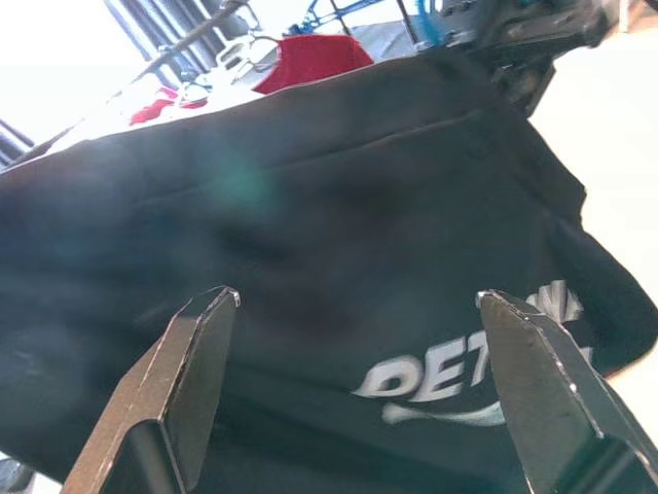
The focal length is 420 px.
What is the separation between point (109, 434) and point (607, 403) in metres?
0.081

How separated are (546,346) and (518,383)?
0.013m

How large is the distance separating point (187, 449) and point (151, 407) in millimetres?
12

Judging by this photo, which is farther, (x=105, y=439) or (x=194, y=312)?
(x=194, y=312)

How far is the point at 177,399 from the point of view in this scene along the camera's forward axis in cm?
7.2

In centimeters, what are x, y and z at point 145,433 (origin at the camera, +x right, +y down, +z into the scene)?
(-3.0, 3.0, 6.6)

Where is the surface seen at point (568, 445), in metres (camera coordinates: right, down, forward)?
(0.041, 0.034, 0.072)

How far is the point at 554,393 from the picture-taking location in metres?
0.077

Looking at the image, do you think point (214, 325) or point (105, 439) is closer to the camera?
point (105, 439)

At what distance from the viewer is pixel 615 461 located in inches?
2.58

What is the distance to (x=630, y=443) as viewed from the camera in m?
0.064

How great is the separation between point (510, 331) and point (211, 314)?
0.221 ft

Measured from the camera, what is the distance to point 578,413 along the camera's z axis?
7.0 cm

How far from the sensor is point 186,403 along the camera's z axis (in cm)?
7.5

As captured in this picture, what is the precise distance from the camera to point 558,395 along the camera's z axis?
0.075m

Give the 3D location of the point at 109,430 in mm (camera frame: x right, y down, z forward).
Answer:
(-35, 29, 66)

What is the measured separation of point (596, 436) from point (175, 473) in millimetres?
69

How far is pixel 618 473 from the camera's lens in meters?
0.066

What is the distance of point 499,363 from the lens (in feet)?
0.332
